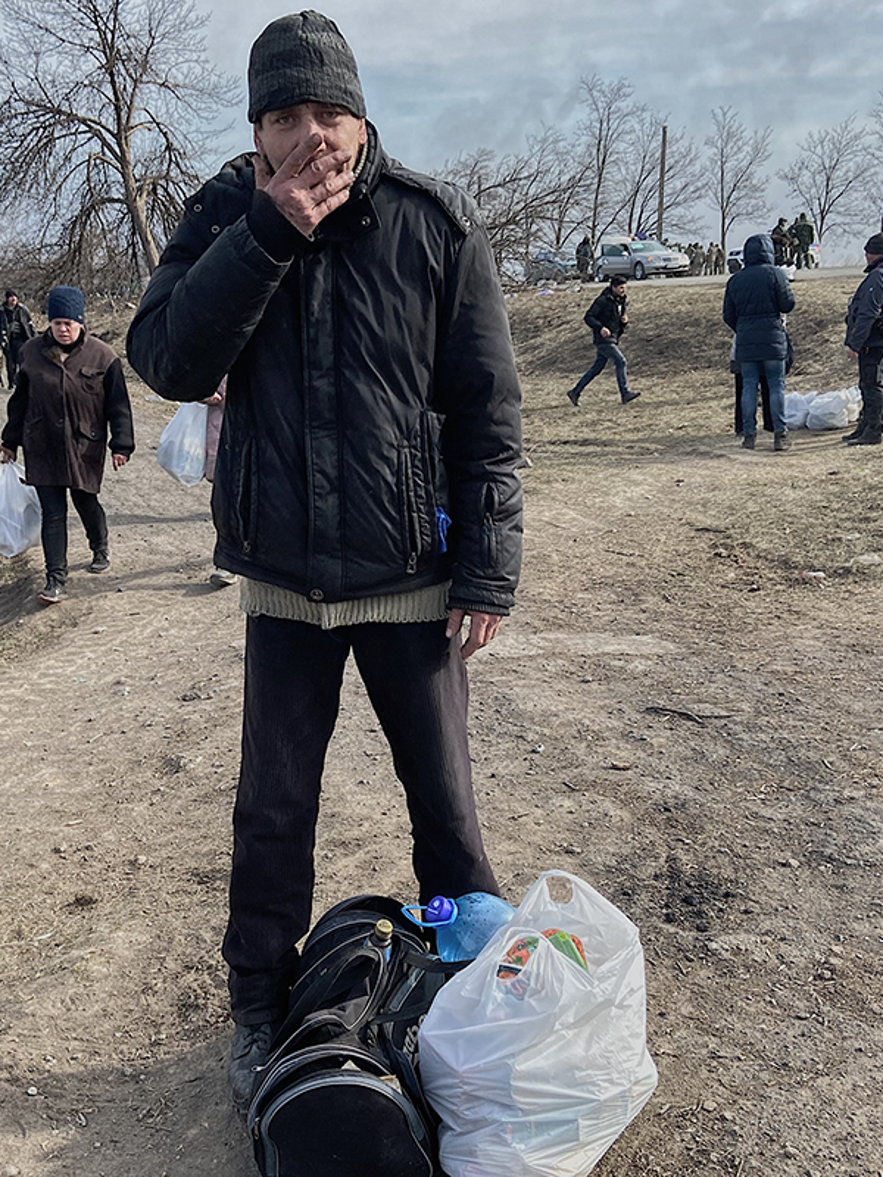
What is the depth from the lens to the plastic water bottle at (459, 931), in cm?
226.8
